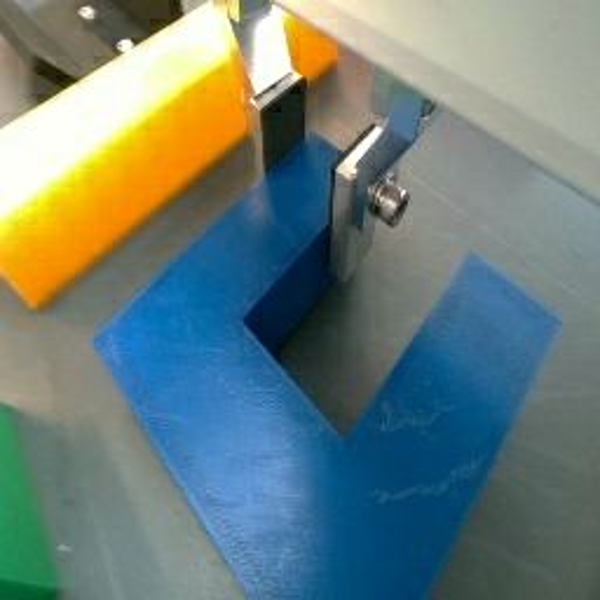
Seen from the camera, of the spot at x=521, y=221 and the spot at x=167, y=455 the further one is the spot at x=521, y=221.
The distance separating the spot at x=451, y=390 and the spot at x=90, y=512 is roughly one hundred twenty millimetres.
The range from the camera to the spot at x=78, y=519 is one hundred nineteen millimetres.
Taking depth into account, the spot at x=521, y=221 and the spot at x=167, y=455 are one hundred sixty-six millimetres apart.
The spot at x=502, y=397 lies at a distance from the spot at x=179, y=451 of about ninety-seven millimetres.
